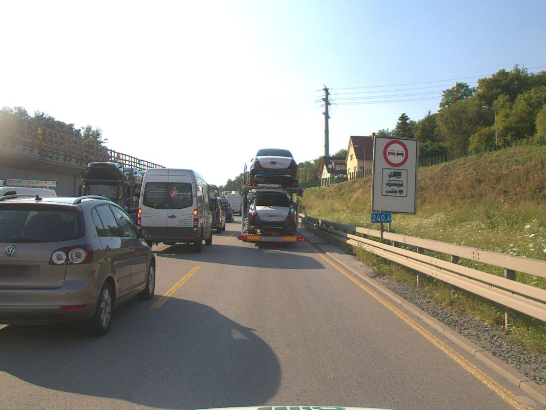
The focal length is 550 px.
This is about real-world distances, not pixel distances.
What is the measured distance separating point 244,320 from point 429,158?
205ft

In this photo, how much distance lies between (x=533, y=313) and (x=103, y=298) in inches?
187

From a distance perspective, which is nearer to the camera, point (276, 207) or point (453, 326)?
point (453, 326)

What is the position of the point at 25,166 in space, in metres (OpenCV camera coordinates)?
(-16.80, -2.51, 37.38)

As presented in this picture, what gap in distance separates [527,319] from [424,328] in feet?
4.13

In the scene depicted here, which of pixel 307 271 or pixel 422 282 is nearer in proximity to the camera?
pixel 422 282

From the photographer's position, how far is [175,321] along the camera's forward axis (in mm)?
7351

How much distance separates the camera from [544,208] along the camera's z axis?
88.1ft

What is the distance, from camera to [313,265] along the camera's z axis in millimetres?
14896

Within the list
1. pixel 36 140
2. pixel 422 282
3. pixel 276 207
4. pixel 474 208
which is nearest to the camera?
pixel 422 282

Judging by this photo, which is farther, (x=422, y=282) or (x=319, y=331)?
(x=422, y=282)

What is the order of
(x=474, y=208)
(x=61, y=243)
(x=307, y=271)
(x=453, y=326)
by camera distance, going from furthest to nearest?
1. (x=474, y=208)
2. (x=307, y=271)
3. (x=453, y=326)
4. (x=61, y=243)

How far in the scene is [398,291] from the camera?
10222 millimetres

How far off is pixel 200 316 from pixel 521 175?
33.5 m

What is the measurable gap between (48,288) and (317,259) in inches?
462

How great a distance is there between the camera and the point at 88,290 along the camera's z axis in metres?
5.69

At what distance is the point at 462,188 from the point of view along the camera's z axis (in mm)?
43433

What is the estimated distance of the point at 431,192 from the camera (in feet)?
161

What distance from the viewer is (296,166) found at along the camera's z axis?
805 inches

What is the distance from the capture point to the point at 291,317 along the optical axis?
25.2ft

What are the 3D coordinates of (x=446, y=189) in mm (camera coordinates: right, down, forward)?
(14746, -1284, 46838)

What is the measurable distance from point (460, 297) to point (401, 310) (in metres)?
1.02

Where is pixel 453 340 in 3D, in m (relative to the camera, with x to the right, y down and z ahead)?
(2.10, 1.50, 6.45)
